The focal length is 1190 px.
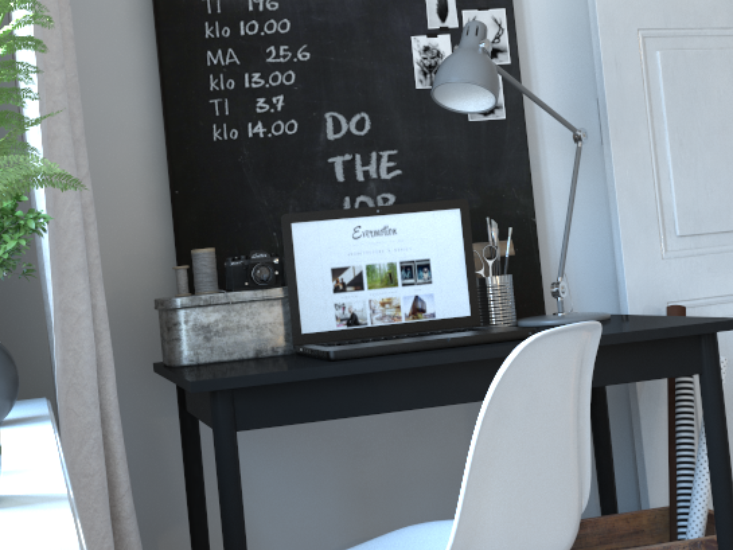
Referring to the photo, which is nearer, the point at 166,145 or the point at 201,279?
the point at 201,279

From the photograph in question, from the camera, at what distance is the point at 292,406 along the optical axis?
90.5 inches

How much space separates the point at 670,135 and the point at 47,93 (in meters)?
1.75

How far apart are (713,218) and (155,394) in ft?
5.05

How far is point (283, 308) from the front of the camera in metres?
2.66

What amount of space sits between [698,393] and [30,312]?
173 centimetres

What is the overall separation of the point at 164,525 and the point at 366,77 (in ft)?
4.05

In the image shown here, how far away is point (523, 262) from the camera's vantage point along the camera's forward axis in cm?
316

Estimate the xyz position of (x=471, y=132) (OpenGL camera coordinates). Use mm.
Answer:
(273, 373, -3128)

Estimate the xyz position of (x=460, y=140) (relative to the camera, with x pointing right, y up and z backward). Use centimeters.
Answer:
(24, 35, -312)

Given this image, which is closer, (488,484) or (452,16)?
(488,484)

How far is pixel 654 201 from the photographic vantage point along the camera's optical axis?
3.16m

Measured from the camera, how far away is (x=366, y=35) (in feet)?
10.0

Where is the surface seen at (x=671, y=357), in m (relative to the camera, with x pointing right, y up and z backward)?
(0.63, -0.17, -2.53)

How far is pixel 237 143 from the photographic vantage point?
2952 mm

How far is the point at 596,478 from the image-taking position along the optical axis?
3.27 m

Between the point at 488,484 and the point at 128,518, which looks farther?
the point at 128,518

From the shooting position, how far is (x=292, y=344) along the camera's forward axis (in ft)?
8.76

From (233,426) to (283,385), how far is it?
0.12 m

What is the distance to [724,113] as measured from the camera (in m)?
3.27

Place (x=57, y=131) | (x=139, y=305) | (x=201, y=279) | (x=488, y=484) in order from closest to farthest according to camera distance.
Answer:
(x=488, y=484), (x=57, y=131), (x=201, y=279), (x=139, y=305)

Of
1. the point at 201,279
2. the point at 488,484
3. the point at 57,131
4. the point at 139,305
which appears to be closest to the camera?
the point at 488,484

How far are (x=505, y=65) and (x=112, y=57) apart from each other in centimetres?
103
